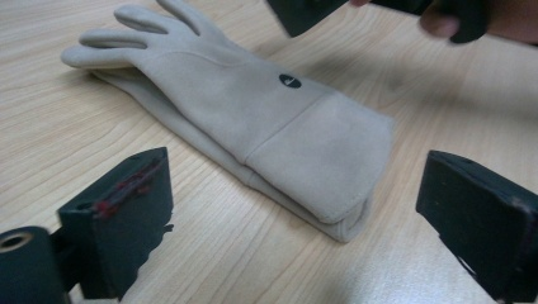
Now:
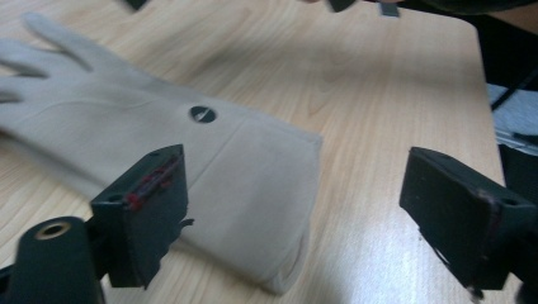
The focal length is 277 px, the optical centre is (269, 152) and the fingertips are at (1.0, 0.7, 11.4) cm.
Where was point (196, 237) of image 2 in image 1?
[273, 176]
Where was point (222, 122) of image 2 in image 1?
[306, 90]
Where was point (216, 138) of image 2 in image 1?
[299, 102]
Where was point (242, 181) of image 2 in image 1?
[318, 140]
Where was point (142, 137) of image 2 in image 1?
[235, 91]
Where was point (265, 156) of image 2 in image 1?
[341, 124]
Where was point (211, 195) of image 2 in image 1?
[286, 150]
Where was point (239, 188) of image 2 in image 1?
[314, 145]
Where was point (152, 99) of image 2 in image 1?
[248, 62]
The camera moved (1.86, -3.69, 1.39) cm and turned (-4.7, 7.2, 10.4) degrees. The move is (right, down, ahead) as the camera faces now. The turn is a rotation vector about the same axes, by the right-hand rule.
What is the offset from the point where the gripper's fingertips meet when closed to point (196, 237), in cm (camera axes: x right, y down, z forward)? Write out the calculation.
Same point in image 1: (273, 176)
Lens distortion: small
With the camera's turn undone = (273, 176) rotated by (4.7, -7.2, -10.4) degrees = (241, 155)
Parallax in y = 155 − 237 = -82 px
Pixels from centre = 155 − 152 = 3 px
Depth = (focal length × move down − pixels from centre × move ahead) / parallax = (277 × (-3.69) − 3 × 1.39) / (-82) = (-1022.13 − 4.17) / (-82) = -1026.3 / (-82) = 12.5 cm
Right of the camera = (x − centre x) × depth / focal length = (196 − 269) × 12.5 / 277 = -3.3 cm
Down from the camera = (y − centre y) × depth / focal length = (237 − 152) × 12.5 / 277 = 3.8 cm
From the fingertips = (right, down, depth) − fingertips = (-3.3, 3.8, 12.5) − (1.0, 0.7, 11.4) = (-4.3, 3.1, 1.1) cm
Between the fingers? no
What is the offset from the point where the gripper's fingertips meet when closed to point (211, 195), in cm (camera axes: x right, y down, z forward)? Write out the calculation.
Same point in image 1: (286, 150)
Lens distortion: small
With the camera's turn undone = (286, 150) rotated by (4.7, -7.2, -10.4) degrees = (249, 127)
Parallax in y = 127 − 195 = -68 px
Pixels from centre = 127 − 152 = -25 px
Depth = (focal length × move down − pixels from centre × move ahead) / parallax = (277 × (-3.69) − (-25) × 1.39) / (-68) = (-1022.13 − (-34.75)) / (-68) = -987.38 / (-68) = 14.5 cm
Right of the camera = (x − centre x) × depth / focal length = (211 − 269) × 14.5 / 277 = -3.0 cm
Down from the camera = (y − centre y) × depth / focal length = (195 − 152) × 14.5 / 277 = 2.3 cm
From the fingertips = (right, down, depth) − fingertips = (-3.0, 2.3, 14.5) − (1.0, 0.7, 11.4) = (-4.0, 1.6, 3.1) cm
Between the fingers? no
